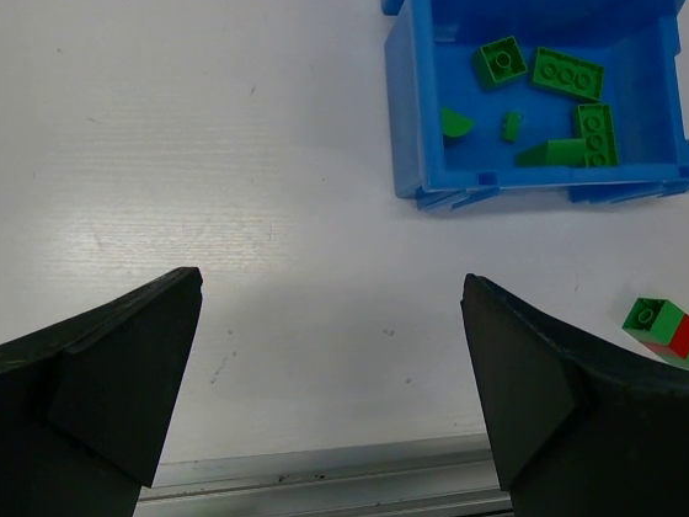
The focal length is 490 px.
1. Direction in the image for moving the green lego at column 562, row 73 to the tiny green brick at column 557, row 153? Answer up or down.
Down.
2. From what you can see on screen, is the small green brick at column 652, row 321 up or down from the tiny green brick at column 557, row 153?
Down.
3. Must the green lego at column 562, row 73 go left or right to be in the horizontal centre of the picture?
Left.
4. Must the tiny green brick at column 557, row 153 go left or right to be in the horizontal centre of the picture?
Left.
